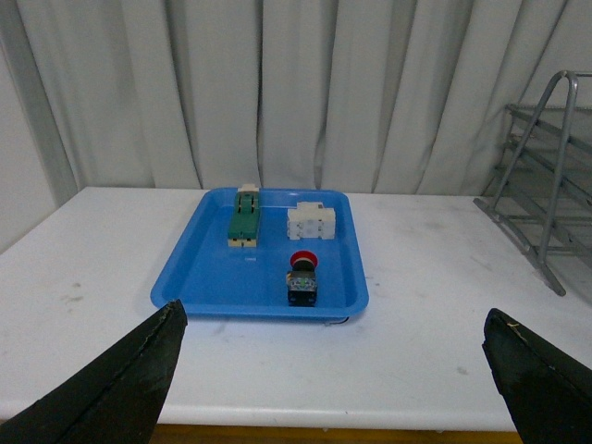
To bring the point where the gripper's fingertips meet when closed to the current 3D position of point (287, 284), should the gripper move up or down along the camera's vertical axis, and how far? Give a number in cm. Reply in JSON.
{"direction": "down", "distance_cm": 4.9}

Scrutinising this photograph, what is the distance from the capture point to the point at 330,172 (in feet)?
2.321

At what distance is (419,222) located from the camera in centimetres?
65.5

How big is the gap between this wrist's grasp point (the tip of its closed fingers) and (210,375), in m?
0.319

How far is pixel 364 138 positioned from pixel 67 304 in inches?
20.80

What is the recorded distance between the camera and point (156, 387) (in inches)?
3.34

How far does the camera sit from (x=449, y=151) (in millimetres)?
674

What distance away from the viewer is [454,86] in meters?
0.609

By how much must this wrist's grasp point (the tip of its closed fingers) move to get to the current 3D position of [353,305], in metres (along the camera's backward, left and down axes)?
(-0.322, -0.058, 0.068)

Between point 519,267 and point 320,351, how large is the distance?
1.133 feet

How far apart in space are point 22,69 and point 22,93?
38mm

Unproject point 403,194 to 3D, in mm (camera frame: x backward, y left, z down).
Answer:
(-747, -218, -66)

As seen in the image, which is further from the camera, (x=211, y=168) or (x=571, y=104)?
(x=211, y=168)

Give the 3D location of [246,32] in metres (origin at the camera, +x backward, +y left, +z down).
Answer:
(-0.570, 0.076, -0.302)

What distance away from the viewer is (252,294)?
1.583ft

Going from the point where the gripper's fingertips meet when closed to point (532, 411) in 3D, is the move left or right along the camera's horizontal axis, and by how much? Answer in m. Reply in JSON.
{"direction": "right", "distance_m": 0.044}

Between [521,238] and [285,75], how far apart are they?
0.464m

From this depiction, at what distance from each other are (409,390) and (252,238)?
305mm

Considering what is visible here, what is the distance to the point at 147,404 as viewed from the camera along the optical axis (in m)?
0.081

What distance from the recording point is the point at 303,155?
688 mm

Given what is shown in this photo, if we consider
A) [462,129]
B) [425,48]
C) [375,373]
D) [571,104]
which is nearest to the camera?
[375,373]

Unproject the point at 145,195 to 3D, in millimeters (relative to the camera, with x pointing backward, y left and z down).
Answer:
(-722, 294, -62)

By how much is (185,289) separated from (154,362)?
42.3cm

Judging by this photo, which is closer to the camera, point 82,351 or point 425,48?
point 82,351

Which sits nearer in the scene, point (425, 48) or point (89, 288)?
point (89, 288)

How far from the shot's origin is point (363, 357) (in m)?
0.400

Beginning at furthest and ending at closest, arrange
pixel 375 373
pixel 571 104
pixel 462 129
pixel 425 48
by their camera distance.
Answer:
pixel 462 129, pixel 425 48, pixel 571 104, pixel 375 373
